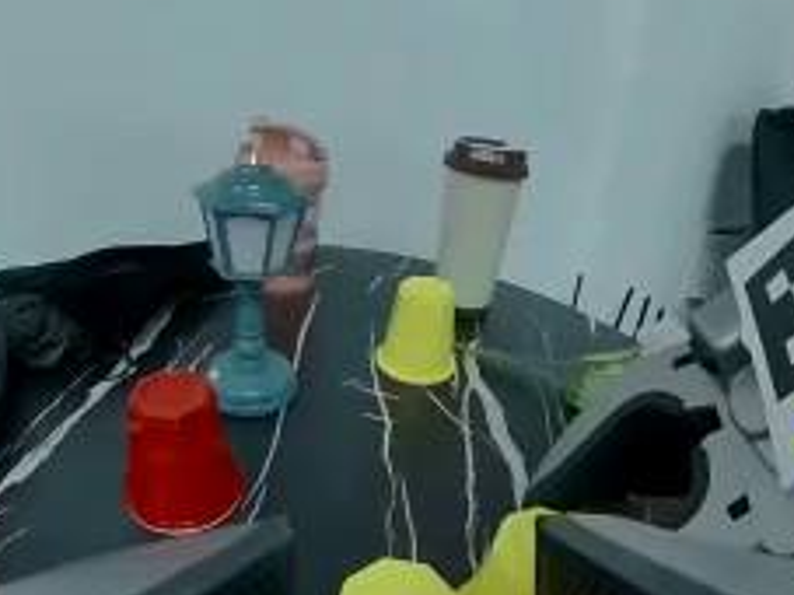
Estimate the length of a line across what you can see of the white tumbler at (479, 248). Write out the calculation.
Actual span ≈ 18.8 cm
Opposite edges: (474, 314), (488, 143)
Apparent span = sqrt((488 - 474)^2 + (314 - 143)^2) = 172 px
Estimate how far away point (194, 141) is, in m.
0.621
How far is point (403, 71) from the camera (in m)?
0.743
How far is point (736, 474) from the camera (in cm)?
16.0
